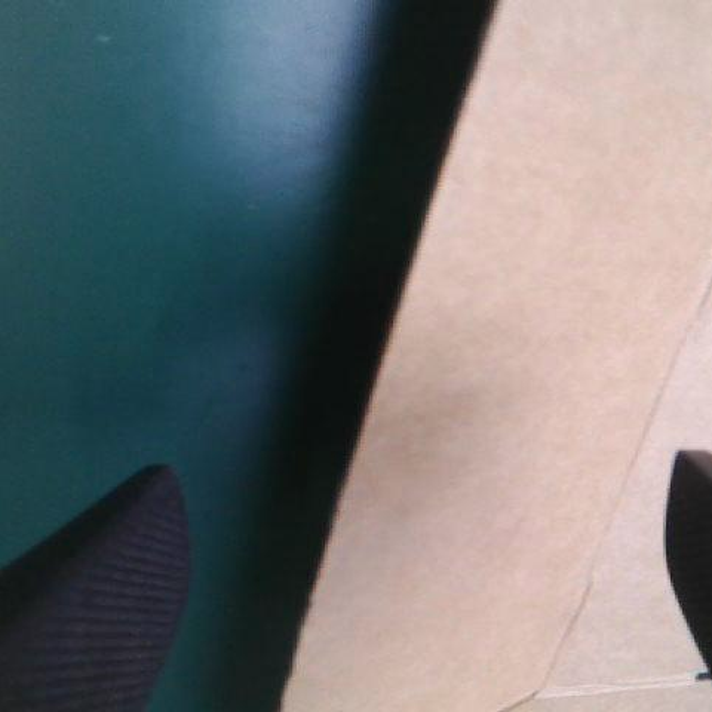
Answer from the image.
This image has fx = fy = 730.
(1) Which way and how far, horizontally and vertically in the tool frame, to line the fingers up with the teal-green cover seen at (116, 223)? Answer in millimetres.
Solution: Left: 59 millimetres, up: 39 millimetres
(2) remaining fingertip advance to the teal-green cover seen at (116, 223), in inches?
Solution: ~1.5 inches
